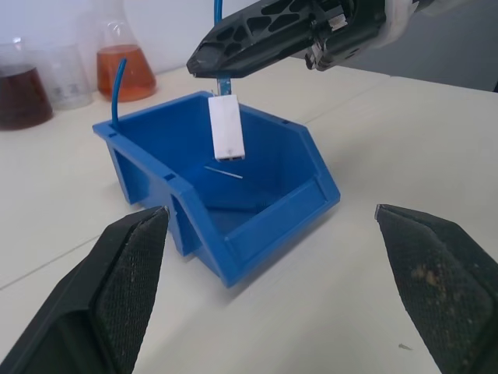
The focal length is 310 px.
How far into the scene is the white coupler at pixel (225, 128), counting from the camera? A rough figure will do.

17 cm.

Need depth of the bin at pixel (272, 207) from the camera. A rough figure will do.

21 cm.

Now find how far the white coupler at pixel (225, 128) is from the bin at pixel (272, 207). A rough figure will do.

7 cm.

